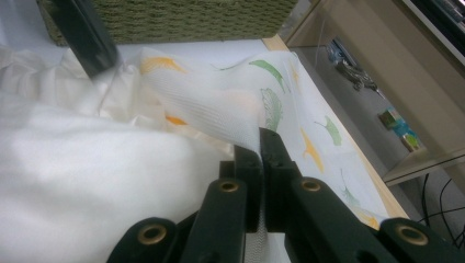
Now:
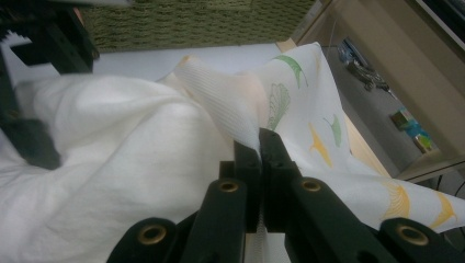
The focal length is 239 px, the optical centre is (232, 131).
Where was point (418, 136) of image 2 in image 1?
[405, 135]
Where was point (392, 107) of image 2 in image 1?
[380, 107]
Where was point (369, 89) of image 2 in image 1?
[357, 88]
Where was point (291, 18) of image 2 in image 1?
[277, 12]
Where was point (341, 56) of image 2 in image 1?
[330, 56]
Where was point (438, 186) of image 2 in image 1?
[424, 185]
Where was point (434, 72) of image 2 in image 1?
[421, 72]
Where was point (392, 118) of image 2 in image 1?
[380, 118]
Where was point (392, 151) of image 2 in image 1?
[380, 150]
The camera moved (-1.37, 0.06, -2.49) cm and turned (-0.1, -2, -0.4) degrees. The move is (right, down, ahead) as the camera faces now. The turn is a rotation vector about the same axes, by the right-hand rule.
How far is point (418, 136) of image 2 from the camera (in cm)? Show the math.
Same point in image 1: (405, 135)
Lens distortion: small
With the camera's turn undone = (405, 135) rotated by (0.1, 2, 0.4) degrees = (418, 136)
Disparity in x = 418 - 418 = 0 px, too small to triangulate
Depth by eye: about 222.2 cm
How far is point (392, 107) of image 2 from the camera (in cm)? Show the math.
Same point in image 1: (380, 107)
Lens distortion: small
With the camera's turn undone = (380, 107) rotated by (0.1, 2, 0.4) degrees = (392, 107)
Disparity in x = 392 - 392 = 0 px, too small to triangulate
Depth by eye: about 233.5 cm
